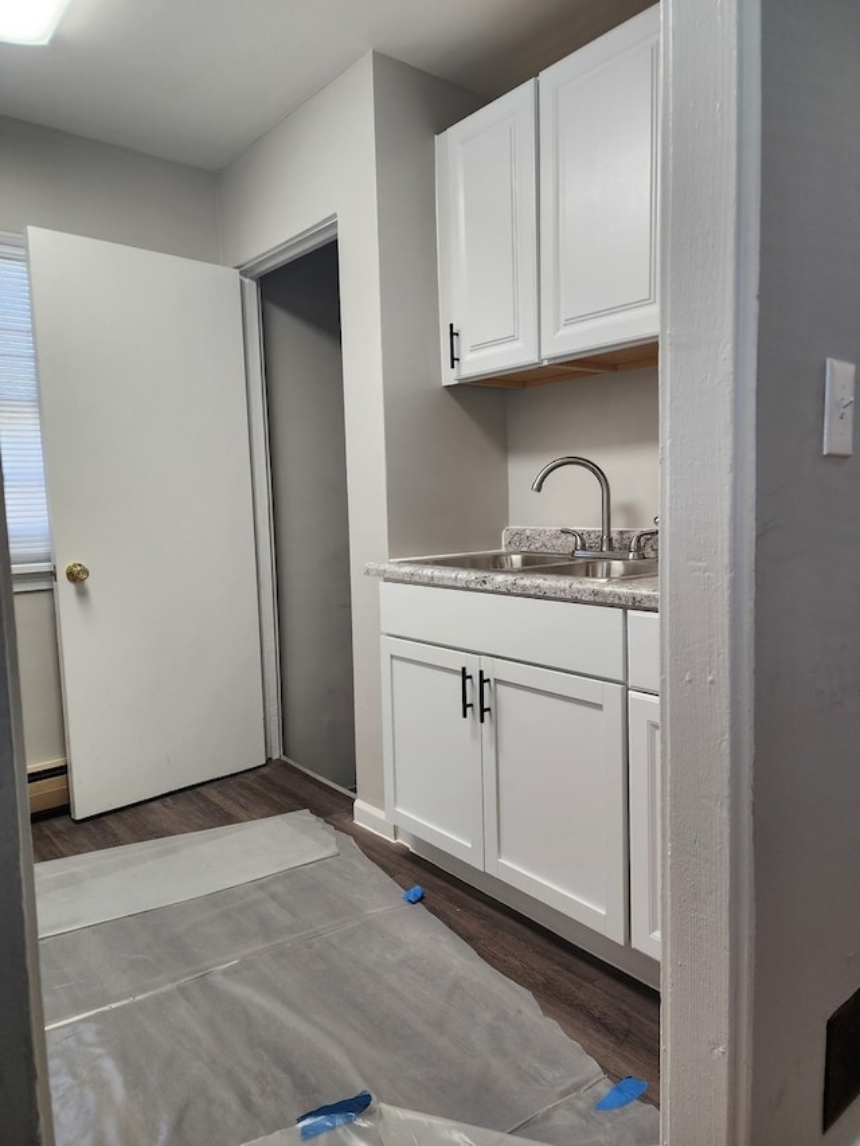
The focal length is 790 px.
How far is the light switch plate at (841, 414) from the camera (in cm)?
97.7
